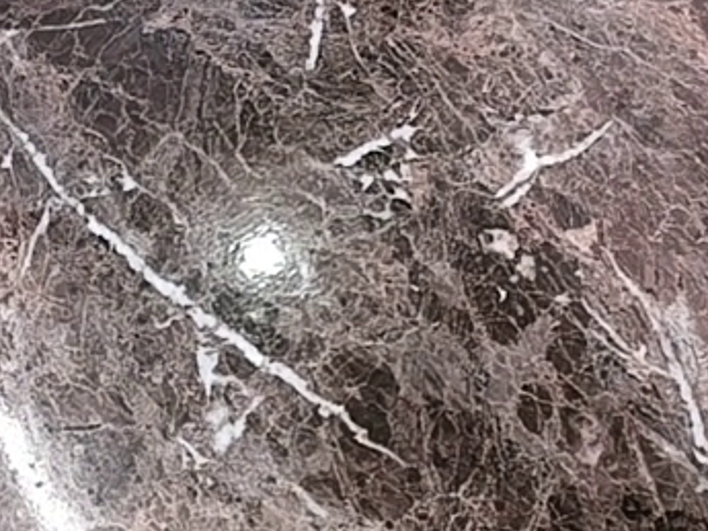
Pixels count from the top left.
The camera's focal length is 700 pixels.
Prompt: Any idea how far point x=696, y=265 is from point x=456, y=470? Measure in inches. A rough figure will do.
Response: 5 inches.

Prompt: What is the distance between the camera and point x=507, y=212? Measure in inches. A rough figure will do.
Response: 12 inches.

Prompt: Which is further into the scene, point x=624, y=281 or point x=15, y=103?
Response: Point x=15, y=103.

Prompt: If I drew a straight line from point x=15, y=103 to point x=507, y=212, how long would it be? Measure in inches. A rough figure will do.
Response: 10 inches.

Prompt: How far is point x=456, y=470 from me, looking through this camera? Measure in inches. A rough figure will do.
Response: 10 inches.

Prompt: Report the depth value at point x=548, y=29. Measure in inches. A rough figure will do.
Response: 13 inches.

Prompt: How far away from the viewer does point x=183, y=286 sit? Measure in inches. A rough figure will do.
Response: 11 inches.

